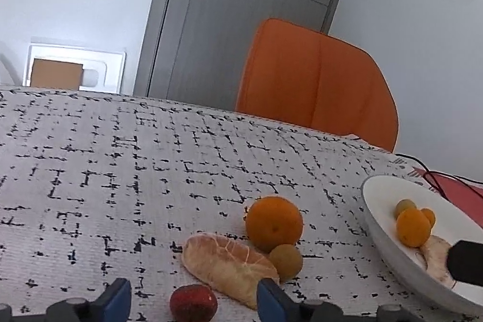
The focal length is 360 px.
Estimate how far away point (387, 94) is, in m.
0.809
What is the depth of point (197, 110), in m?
0.492
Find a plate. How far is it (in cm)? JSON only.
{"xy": [381, 191], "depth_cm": 34.6}
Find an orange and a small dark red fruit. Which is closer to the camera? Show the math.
Orange: at (272, 221), depth ≈ 25.3 cm
Small dark red fruit: at (192, 304), depth ≈ 18.5 cm
Compare the depths: 18.5 < 25.3
Answer: small dark red fruit
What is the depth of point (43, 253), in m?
0.207
